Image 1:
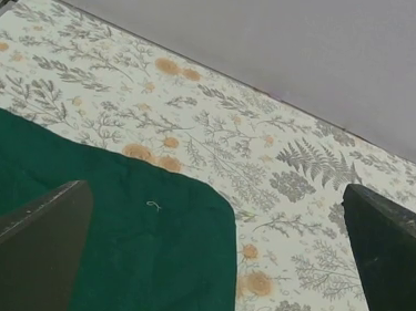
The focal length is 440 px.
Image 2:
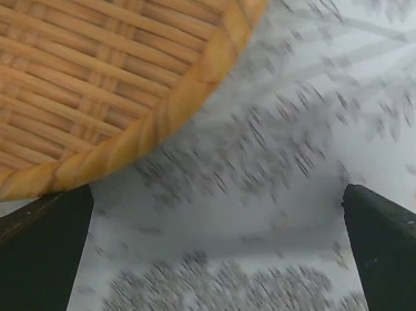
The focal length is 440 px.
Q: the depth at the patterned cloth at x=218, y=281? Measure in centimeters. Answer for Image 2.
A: 16.4 cm.
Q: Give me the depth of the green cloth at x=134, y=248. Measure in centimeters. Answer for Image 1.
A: It's about 36.7 cm away.
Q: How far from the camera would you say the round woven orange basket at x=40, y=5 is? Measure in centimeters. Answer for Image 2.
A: Somewhere near 12.9 cm.
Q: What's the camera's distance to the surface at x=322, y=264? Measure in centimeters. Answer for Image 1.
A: 53.2 cm, roughly.
